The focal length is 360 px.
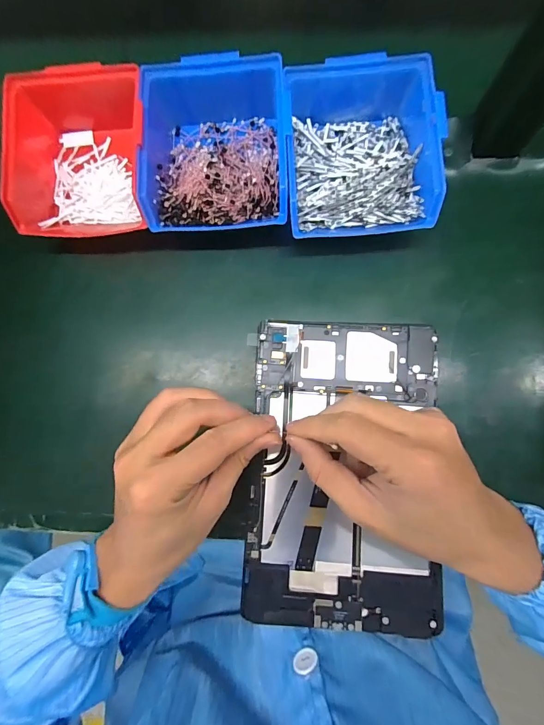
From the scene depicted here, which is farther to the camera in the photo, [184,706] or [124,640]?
[124,640]

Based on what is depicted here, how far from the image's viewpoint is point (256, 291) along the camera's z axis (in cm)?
34.8

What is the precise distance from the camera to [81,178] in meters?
0.354

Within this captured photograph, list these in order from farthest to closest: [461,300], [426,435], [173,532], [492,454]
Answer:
[461,300] → [492,454] → [173,532] → [426,435]

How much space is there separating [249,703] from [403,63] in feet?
1.704

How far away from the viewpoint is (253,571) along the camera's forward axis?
11.36 inches

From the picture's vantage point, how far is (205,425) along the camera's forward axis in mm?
228

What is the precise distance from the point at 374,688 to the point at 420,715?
0.031 m

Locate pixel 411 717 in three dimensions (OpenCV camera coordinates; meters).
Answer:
(0.095, 0.241, 0.247)

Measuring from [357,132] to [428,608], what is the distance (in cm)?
41.6

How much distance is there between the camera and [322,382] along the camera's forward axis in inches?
12.08

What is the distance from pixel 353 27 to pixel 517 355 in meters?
1.029

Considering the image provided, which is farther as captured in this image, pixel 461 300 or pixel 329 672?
pixel 461 300

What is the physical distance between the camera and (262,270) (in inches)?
13.74

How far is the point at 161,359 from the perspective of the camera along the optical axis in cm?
34.3

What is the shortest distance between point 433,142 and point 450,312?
14.3 cm

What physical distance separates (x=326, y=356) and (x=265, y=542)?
16.0cm

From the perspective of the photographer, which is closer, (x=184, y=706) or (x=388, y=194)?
(x=184, y=706)

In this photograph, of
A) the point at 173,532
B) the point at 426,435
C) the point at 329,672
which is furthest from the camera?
the point at 329,672

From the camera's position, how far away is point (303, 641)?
0.303 metres

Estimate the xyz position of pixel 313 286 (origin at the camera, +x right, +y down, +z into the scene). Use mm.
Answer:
(40, -72, 347)

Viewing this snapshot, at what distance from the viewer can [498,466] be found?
1.004 ft

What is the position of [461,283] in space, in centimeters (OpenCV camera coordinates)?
(17.7, -7.4, 34.1)
